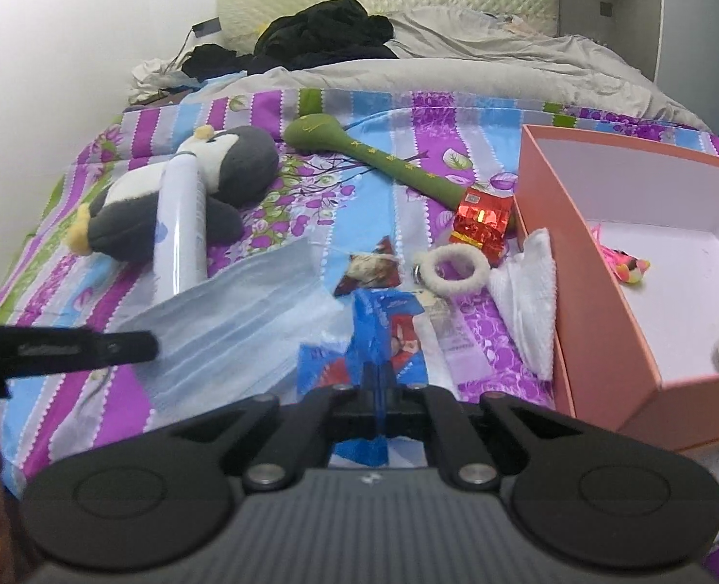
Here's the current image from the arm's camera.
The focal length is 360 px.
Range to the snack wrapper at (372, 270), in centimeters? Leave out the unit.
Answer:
32.9
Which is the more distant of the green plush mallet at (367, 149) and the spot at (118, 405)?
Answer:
green plush mallet at (367, 149)
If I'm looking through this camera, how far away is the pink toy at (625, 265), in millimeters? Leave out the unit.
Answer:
285
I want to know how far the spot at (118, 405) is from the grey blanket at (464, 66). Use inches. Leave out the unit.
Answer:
30.8
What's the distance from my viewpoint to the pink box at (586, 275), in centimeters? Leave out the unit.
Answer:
18.3
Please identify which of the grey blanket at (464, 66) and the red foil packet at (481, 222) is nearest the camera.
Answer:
red foil packet
